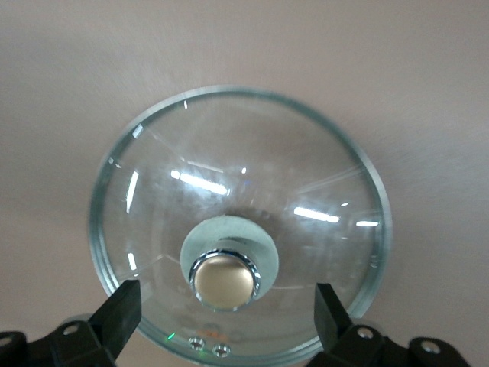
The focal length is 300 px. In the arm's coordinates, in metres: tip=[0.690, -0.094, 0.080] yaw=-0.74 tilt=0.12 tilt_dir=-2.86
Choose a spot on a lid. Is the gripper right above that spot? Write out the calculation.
Lid: pixel (234, 200)
Spot straight below the gripper: (232, 282)
Offset right in the picture ≈ -0.004 m
Offset up in the picture ≈ 0.036 m
Picture right, in the arm's axes = (cos(yaw), sin(yaw)) = (cos(-0.74), sin(-0.74)) = (0.738, -0.674)
Picture up, in the arm's axes = (-sin(yaw), cos(yaw)) = (0.674, 0.738)
Move = offset right × picture right + offset up × picture up = -0.004 × (0.738, -0.674) + 0.036 × (0.674, 0.738) = (0.021, 0.029) m
Goal = tip + move = (0.690, -0.094) + (0.021, 0.029) = (0.711, -0.065) m
Distance to move = √(0.021² + 0.029²) = 0.036 m
Lined up (within 0.02 m)? 0.036 ≥ 0.02, so no
